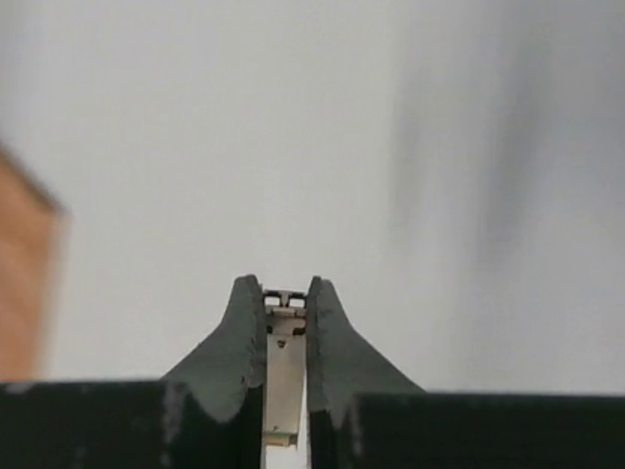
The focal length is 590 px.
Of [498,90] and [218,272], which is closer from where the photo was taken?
[498,90]

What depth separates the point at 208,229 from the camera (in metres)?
0.352

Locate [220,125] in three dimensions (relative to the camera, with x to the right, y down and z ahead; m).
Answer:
(-0.052, -0.061, 0.326)

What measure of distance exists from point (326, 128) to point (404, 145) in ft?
0.141

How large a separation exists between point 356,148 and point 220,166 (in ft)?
0.307

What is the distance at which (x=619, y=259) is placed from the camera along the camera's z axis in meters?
0.216

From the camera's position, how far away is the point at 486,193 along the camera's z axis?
241 mm

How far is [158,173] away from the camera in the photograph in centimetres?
36.9

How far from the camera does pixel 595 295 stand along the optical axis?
0.224 meters

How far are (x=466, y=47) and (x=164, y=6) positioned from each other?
18.7 centimetres

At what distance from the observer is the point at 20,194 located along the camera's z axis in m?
0.487

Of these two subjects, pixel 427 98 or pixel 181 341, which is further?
pixel 181 341

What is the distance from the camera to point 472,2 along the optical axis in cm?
22.6

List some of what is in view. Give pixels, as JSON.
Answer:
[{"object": "plug", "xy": [284, 370]}]

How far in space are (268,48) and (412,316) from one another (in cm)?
14.9

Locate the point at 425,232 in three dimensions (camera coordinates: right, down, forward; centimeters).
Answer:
(5.0, -0.1, 26.2)

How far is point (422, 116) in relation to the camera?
250 millimetres

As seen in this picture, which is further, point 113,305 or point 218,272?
point 113,305
